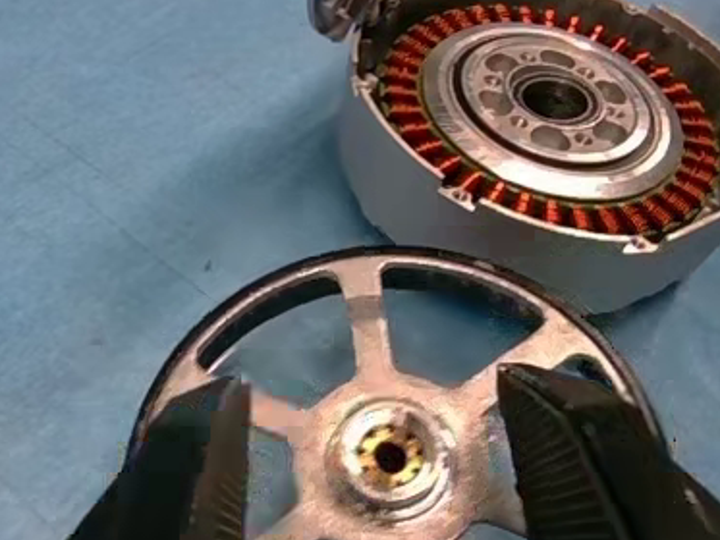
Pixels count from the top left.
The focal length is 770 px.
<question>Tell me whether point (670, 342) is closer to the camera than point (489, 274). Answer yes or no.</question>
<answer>no</answer>
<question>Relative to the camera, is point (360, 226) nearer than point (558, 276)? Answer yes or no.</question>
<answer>no</answer>
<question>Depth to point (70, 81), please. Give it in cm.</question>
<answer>18.2 centimetres</answer>
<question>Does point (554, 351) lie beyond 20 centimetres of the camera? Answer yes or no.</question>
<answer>no</answer>
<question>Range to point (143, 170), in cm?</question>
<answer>17.0 centimetres</answer>
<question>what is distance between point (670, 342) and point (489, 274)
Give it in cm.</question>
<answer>5.2 centimetres</answer>
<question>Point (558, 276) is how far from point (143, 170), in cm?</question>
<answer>9.2 centimetres</answer>
